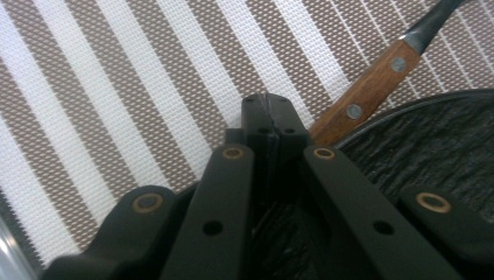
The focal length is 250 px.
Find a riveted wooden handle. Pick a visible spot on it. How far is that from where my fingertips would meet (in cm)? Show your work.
Where the fingertips would meet: at (258, 129), depth: about 10.8 cm
Riveted wooden handle: at (365, 102), depth: about 10.1 cm
Forward = object depth - fingertip depth = 10.1 - 10.8 = -0.7 cm
Right of the fingertips: about 4.3 cm
Down from the fingertips: about -1.1 cm
Total distance = sqrt(forward^2 + right^2 + down^2) = sqrt((-0.7)^2 + 4.3^2 + (-1.1)^2) = 4.5 cm
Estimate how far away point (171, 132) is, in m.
0.11
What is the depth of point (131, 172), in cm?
10.5
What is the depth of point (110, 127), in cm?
10.5
